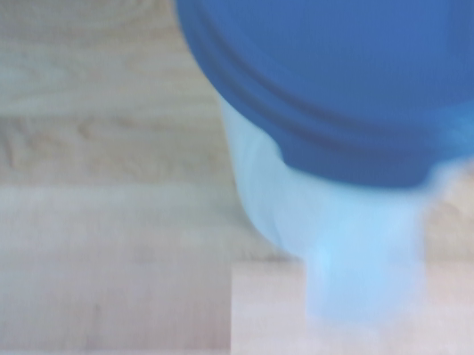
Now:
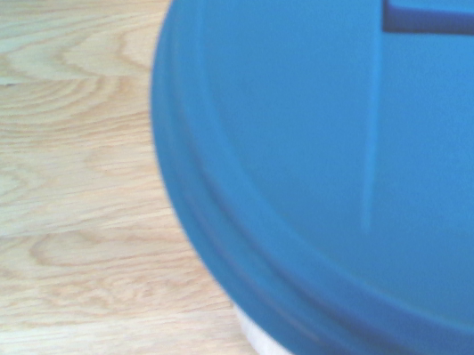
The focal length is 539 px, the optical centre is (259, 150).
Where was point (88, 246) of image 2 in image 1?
[124, 129]
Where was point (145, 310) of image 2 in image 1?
[165, 180]
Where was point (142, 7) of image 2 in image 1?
out of view
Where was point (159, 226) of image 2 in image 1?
[181, 119]
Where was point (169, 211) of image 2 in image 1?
[190, 108]
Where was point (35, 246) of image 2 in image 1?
[82, 124]
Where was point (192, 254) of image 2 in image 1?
[205, 142]
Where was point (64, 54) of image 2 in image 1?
out of view
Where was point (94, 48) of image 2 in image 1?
out of view
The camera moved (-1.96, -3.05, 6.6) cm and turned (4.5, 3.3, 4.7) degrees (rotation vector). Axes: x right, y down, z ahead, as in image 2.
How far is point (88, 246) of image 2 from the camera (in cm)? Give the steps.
Match in image 1: (124, 129)
Lens distortion: small
With the camera's turn undone = (124, 129) rotated by (-4.5, -3.3, -4.7) degrees = (91, 184)
Shift in y = 184 − 246 = -62 px
Pixels from centre = 184 − 150 = 34 px
Depth = (focal length × move down − pixels from centre × move ahead) / shift = (539 × (-3.05) − 34 × 6.6) / (-62) = (-1643.95 − 224.4) / (-62) = -1868.35 / (-62) = 30.1 cm
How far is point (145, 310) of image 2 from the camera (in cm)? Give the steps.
Match in image 1: (165, 180)
Lens distortion: small
With the camera's turn undone = (165, 180) rotated by (-4.5, -3.3, -4.7) degrees = (136, 232)
Shift in y = 232 − 310 = -78 px
Pixels from centre = 232 − 150 = 82 px
Depth = (focal length × move down − pixels from centre × move ahead) / shift = (539 × (-3.05) − 82 × 6.6) / (-78) = (-1643.95 − 541.2) / (-78) = -2185.15 / (-78) = 28.0 cm
